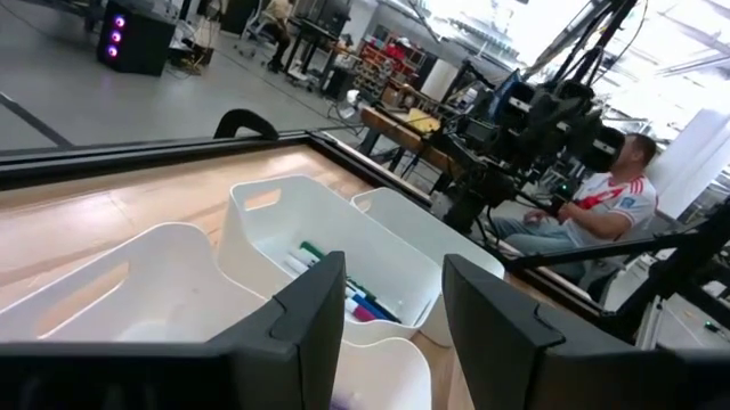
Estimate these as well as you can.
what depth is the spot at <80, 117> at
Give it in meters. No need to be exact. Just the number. 2.09
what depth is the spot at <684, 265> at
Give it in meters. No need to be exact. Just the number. 0.64
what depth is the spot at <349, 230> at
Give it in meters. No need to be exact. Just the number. 0.42
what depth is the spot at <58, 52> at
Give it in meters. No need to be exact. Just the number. 2.71
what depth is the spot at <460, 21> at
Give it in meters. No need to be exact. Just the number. 3.97
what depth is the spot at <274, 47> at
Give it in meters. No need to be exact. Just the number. 4.31
